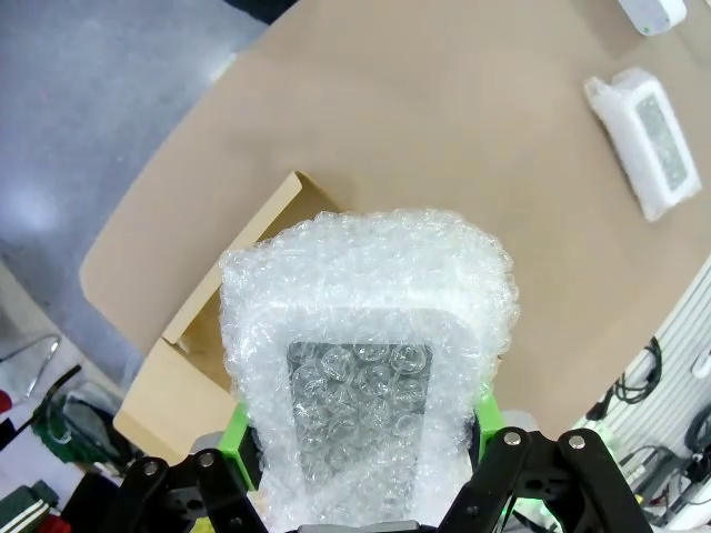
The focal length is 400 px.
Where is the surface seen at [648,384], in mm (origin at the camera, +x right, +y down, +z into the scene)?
(552, 214, 612)

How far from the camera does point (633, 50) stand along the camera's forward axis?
364 mm

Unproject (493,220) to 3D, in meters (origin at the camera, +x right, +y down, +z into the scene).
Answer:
(0.139, -0.054, 0.401)

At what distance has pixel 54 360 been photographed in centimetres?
129.9

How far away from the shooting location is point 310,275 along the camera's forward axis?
0.103m

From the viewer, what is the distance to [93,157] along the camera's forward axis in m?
1.209

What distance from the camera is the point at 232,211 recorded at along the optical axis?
384mm

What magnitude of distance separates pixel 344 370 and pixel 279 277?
0.030m

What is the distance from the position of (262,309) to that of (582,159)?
42.4 centimetres

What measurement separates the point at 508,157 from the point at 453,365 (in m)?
0.345

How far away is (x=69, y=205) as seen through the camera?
1.236 m

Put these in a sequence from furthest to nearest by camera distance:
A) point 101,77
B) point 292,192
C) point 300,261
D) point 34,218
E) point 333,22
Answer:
1. point 34,218
2. point 101,77
3. point 333,22
4. point 292,192
5. point 300,261

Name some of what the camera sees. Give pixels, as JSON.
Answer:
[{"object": "cardboard box", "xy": [212, 334]}]

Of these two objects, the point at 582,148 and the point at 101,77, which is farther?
the point at 101,77

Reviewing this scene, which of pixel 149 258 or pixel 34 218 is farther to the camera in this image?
pixel 34 218

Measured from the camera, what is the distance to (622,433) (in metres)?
0.647

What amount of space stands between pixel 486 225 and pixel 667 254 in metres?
0.279

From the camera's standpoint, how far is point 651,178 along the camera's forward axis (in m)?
0.352
